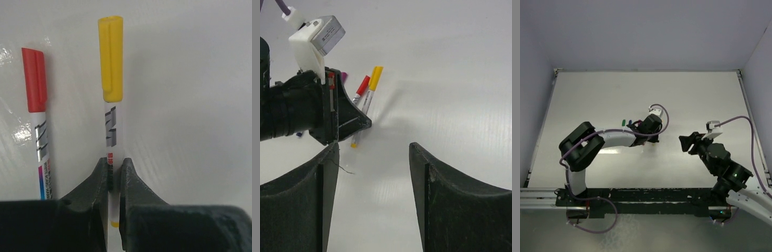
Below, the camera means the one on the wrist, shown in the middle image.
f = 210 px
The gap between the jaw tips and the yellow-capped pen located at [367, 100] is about 23.5 cm.
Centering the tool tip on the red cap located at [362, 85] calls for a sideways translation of 2.2 cm left.
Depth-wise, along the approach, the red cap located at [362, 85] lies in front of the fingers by 22.1 cm.
